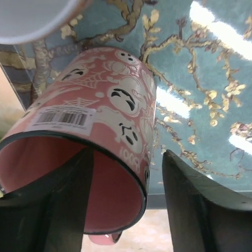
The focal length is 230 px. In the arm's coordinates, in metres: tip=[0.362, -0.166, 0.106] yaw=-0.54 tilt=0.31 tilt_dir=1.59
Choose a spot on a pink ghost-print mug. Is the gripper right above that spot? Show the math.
Pink ghost-print mug: pixel (109, 115)
Where the gripper would land: (141, 96)
Offset right in the picture ≈ -0.006 m
Offset up in the picture ≈ 0.039 m, ignoring height (the point only appears below the landing spot because of the viewpoint)
Picture right, in the arm's axes = (cos(yaw), sin(yaw)) = (cos(-0.54), sin(-0.54)) = (0.858, -0.514)
Picture up, in the arm's axes = (-sin(yaw), cos(yaw)) = (0.514, 0.858)
Move = offset right · picture right + offset up · picture up = -0.006 · (0.858, -0.514) + 0.039 · (0.514, 0.858) = (0.015, 0.037) m
New position = tip + move = (0.362, -0.166) + (0.015, 0.037) = (0.377, -0.129) m
Length of the move = √(0.015² + 0.037²) = 0.040 m
Lined up (within 0.02 m)? 0.040 ≥ 0.02, so no
